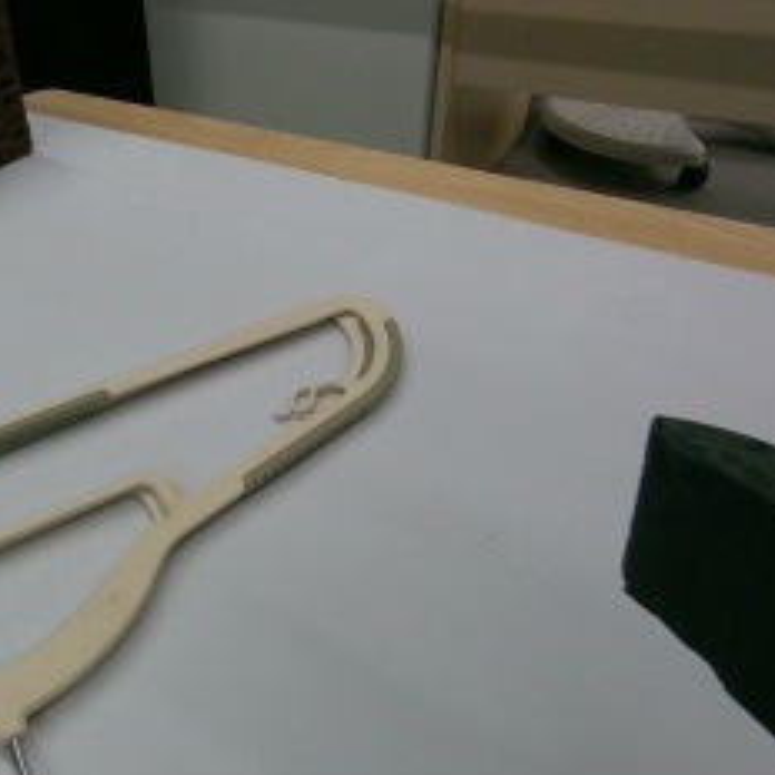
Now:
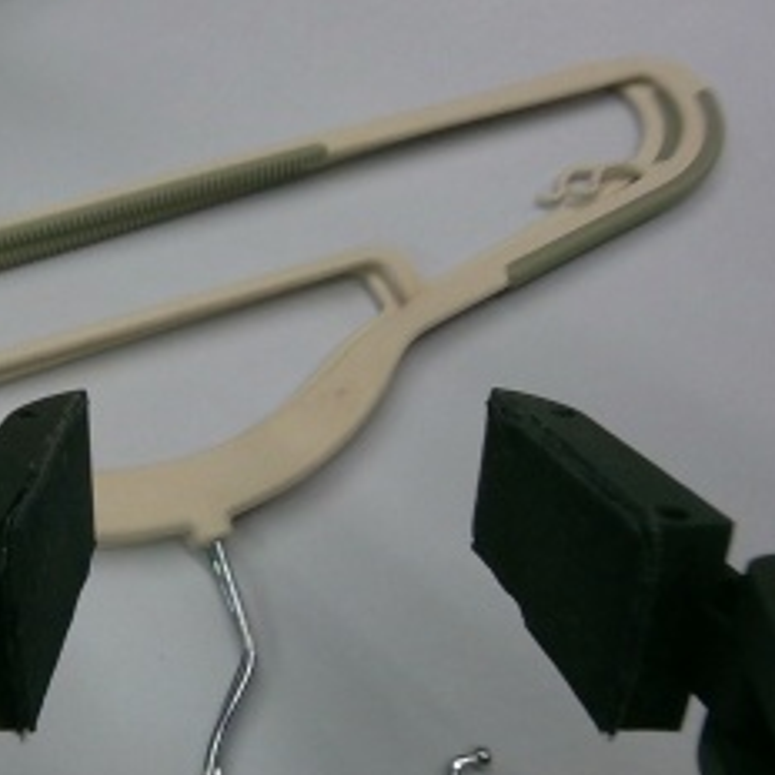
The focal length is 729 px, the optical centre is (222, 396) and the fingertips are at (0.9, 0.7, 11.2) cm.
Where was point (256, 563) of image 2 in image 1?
[48, 753]
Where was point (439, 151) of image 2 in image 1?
[200, 383]
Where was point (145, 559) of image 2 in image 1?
out of view
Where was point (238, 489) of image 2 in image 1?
[32, 690]
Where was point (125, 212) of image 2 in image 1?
out of view
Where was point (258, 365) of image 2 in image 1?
[54, 581]
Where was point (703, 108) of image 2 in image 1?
[388, 334]
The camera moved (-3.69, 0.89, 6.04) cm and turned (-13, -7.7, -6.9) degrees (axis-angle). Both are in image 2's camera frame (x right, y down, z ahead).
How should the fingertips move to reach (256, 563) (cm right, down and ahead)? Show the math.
In image 1: (48, 753)
Lens distortion: small
With the camera's turn undone = (48, 753) rotated by (13, 7.7, 6.9) degrees = (130, 545)
Shift in x = 130 - 256 = -126 px
Pixels from centre = 130 - 222 = -92 px
Depth = (focal length * move right - pixels from centre * move ahead) / shift = (729 * (-3.69) - (-92) * 6.04) / (-126) = (-2690.01 - (-555.68)) / (-126) = -2134.33 / (-126) = 16.9 cm
Right of the camera = (x - centre x) * depth / focal length = (256 - 222) * 16.9 / 729 = 0.8 cm
Down from the camera = (y - centre y) * depth / focal length = (563 - 396) * 16.9 / 729 = 3.9 cm
From the fingertips = (right, down, depth) - fingertips = (0.8, 3.9, 16.9) - (0.9, 0.7, 11.2) = (-0.1, 3.2, 5.7) cm
Between the fingers? no
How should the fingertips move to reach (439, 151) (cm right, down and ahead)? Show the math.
In image 1: (200, 383)
Lens distortion: small
With the camera's turn undone = (200, 383) rotated by (13, 7.7, 6.9) degrees = (311, 217)
Shift in x = 311 - 439 = -128 px
Pixels from centre = 311 - 222 = 89 px
Depth = (focal length * move right - pixels from centre * move ahead) / shift = (729 * (-3.69) - 89 * 6.04) / (-128) = (-2690.01 - 537.56) / (-128) = -3227.57 / (-128) = 25.2 cm
Right of the camera = (x - centre x) * depth / focal length = (439 - 222) * 25.2 / 729 = 7.5 cm
Down from the camera = (y - centre y) * depth / focal length = (151 - 396) * 25.2 / 729 = -8.5 cm
From the fingertips = (right, down, depth) - fingertips = (7.5, -8.5, 25.2) - (0.9, 0.7, 11.2) = (6.6, -9.2, 14.0) cm
Between the fingers? no
